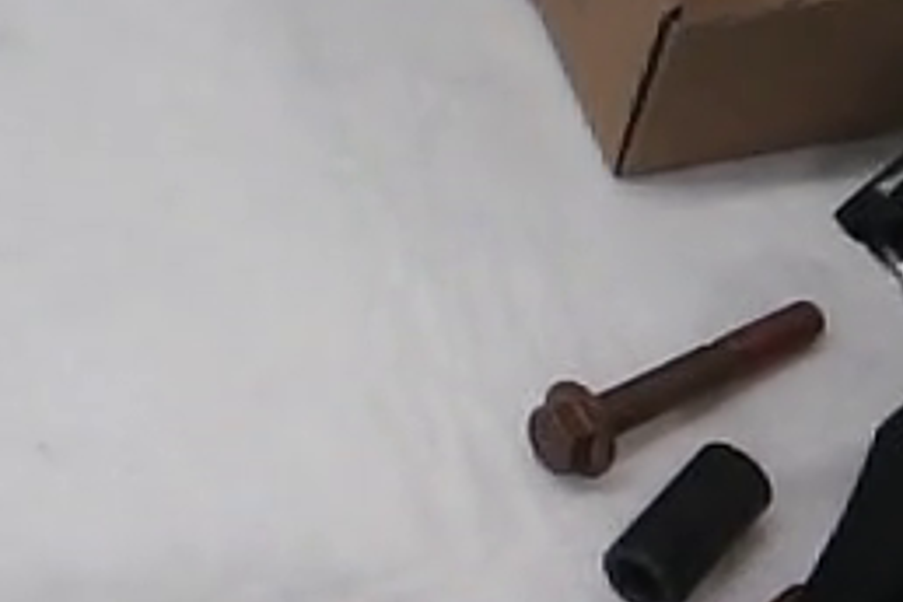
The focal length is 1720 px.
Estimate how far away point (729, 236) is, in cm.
38.9
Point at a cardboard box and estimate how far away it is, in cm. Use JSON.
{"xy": [670, 26], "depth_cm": 35.5}
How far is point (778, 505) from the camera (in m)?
0.353
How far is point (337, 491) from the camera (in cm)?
34.1
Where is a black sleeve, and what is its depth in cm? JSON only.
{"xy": [687, 523], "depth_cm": 32.9}
